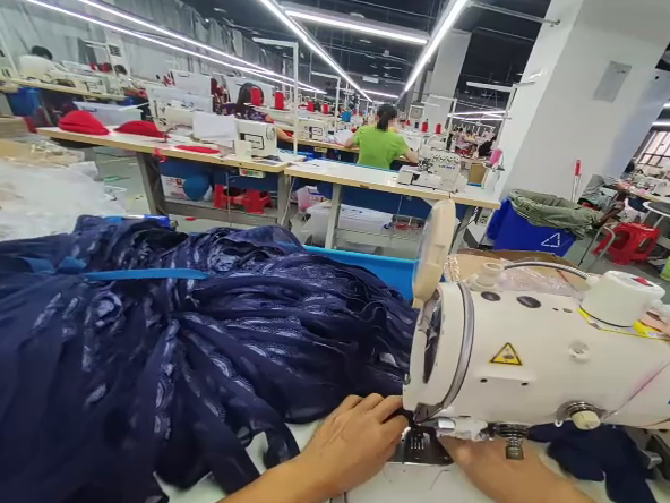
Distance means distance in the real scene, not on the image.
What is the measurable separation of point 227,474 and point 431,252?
29.2 cm

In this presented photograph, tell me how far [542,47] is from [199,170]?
2.373 meters

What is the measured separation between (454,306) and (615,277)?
11.9 centimetres

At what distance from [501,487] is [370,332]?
0.247 metres

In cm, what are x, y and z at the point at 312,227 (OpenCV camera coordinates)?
(-14.2, -23.4, 289.9)

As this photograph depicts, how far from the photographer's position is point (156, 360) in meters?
0.300

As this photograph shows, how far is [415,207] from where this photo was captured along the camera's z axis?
221.9 cm

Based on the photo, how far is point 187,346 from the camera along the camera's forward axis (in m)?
0.343

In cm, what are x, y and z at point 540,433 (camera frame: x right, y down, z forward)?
(22.2, 26.3, 32.4)

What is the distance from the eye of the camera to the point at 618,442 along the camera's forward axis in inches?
12.46

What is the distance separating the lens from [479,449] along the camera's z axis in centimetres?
27.3

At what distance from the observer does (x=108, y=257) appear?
1.451ft

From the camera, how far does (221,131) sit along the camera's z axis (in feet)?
6.613

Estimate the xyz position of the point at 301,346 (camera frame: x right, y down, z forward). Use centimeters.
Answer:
(-3.1, 12.5, 35.6)

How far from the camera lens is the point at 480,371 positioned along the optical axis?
0.192 metres

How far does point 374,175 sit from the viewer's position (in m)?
2.021
